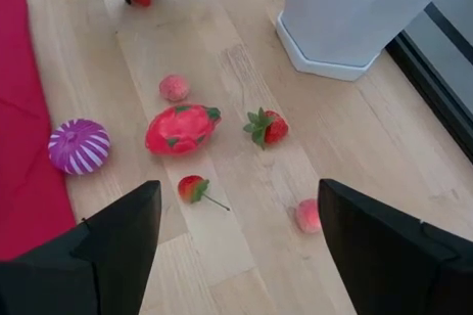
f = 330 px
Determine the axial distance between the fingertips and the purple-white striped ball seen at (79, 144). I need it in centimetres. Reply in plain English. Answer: The gripper's remaining advance to be level with the purple-white striped ball seen at (79, 144) is 18.2 centimetres.
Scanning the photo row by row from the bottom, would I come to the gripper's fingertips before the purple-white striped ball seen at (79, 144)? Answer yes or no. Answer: Yes.
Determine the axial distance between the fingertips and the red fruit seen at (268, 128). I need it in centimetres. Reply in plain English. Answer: The gripper's remaining advance to be level with the red fruit seen at (268, 128) is 21.4 centimetres.
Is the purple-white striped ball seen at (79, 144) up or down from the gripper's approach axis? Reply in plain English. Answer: For pointing at the purple-white striped ball seen at (79, 144), the required vertical shift in the gripper's own frame is down.
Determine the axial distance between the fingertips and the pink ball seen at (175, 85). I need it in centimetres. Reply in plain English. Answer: The gripper's remaining advance to be level with the pink ball seen at (175, 85) is 25.1 centimetres.
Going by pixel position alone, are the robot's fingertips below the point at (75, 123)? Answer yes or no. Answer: Yes.
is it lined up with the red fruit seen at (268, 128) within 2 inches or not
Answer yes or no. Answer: No.
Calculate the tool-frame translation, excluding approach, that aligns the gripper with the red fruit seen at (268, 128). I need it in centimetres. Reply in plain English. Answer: The sideways and vertical offset from the gripper's axis to the red fruit seen at (268, 128) is 5.0 centimetres to the right and 5.1 centimetres down.
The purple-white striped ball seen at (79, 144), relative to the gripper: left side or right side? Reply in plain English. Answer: Relative to my fingers, the purple-white striped ball seen at (79, 144) is on my left.
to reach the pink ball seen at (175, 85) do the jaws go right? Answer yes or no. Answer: No.
